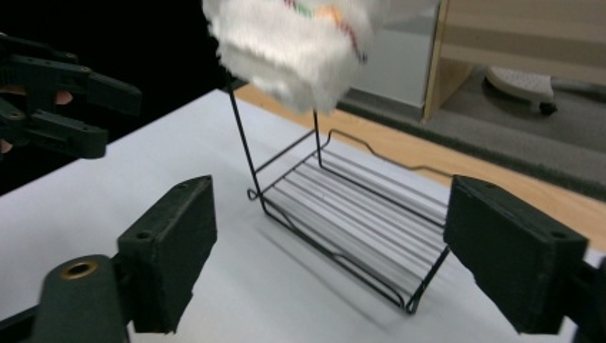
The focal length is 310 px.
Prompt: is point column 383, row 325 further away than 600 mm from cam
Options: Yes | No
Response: No

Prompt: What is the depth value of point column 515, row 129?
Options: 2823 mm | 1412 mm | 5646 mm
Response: 1412 mm

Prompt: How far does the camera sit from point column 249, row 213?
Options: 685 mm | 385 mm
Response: 385 mm

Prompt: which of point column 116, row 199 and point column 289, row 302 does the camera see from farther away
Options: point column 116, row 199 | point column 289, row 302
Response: point column 116, row 199

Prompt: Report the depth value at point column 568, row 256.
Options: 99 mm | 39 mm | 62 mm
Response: 62 mm

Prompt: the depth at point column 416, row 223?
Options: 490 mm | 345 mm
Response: 345 mm

